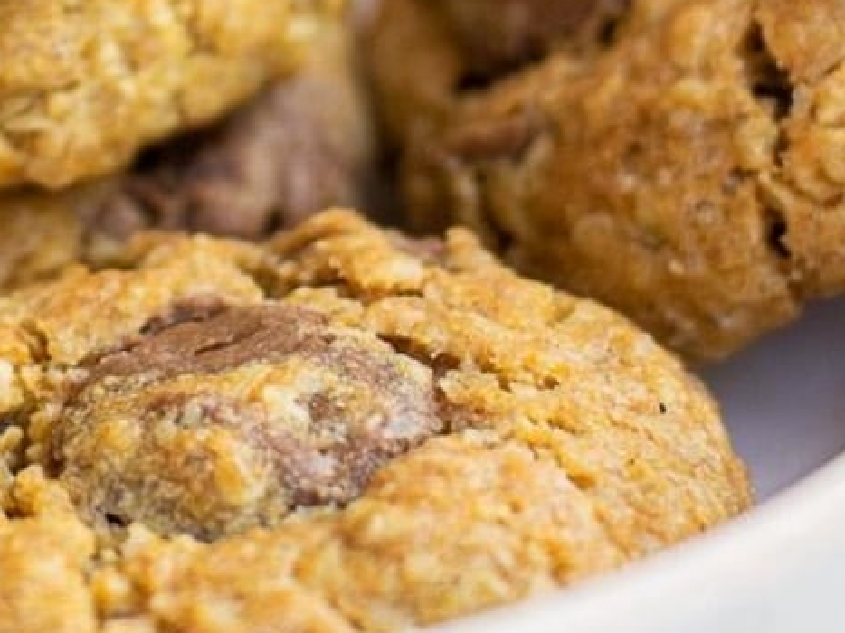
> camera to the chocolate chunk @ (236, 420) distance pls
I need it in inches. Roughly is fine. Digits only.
12
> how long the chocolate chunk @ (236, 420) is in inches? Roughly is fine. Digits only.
1
